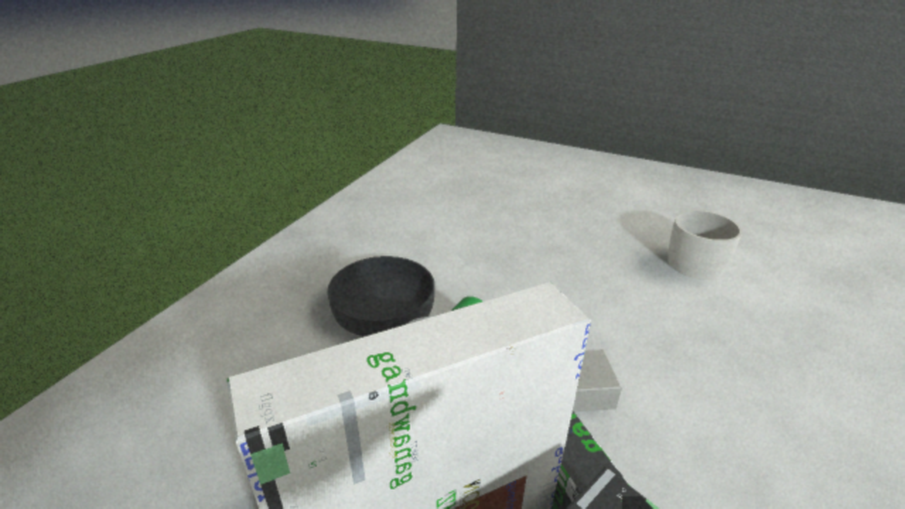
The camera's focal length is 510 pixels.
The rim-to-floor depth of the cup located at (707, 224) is 4 centimetres.
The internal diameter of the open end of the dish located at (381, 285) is 9 centimetres.
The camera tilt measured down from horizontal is 34°.
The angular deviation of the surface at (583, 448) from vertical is 90°.
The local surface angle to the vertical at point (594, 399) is 0°.
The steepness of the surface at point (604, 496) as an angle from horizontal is 0°.
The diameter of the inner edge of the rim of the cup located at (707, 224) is 5 centimetres.
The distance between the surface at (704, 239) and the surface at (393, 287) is 27 centimetres.
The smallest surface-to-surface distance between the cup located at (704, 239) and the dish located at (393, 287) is 23 centimetres.
